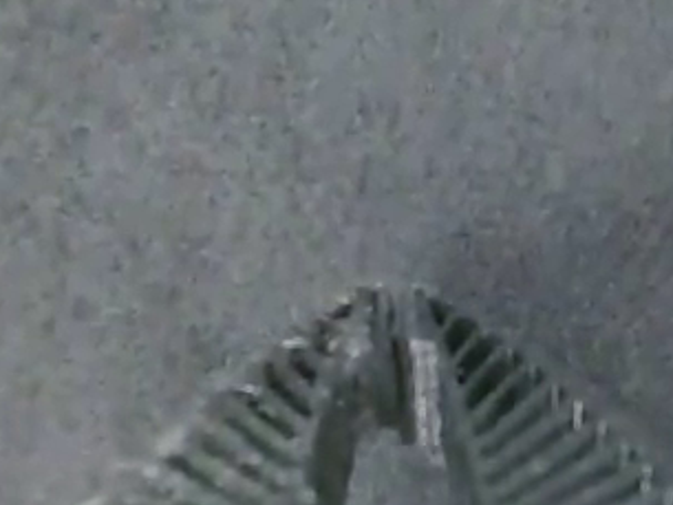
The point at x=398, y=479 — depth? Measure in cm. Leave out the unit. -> 13.9
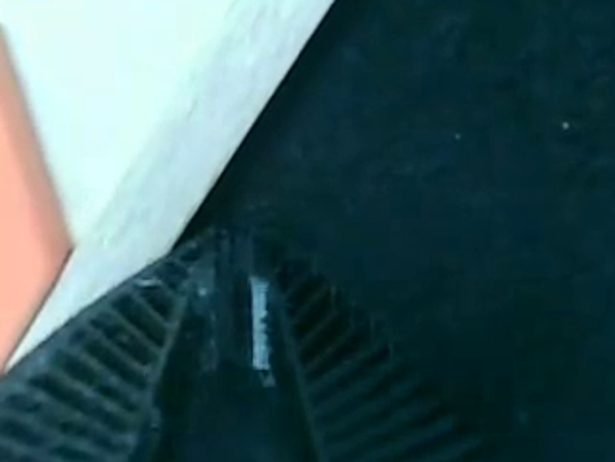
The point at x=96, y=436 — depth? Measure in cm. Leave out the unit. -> 9.2
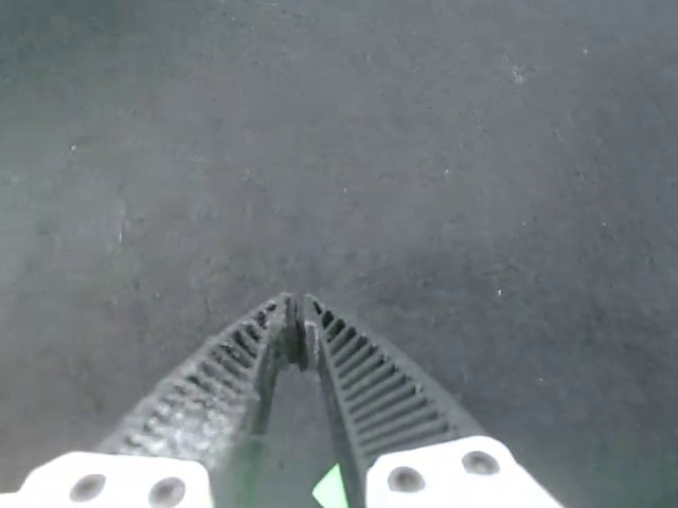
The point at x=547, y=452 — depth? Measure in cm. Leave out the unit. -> 15.4
